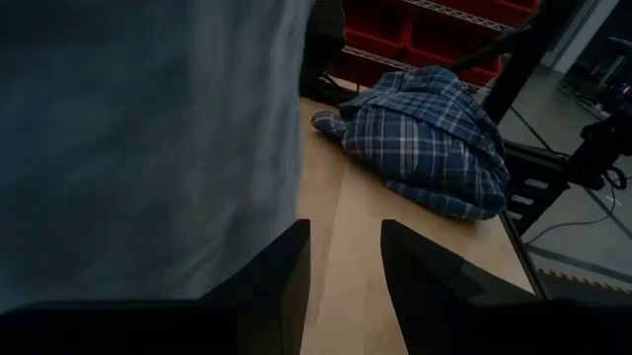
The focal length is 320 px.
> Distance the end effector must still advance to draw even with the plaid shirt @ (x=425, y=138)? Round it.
0.34 meters
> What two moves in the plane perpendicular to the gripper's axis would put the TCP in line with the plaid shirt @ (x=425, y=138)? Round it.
0.14 meters to the right, 0.04 meters down
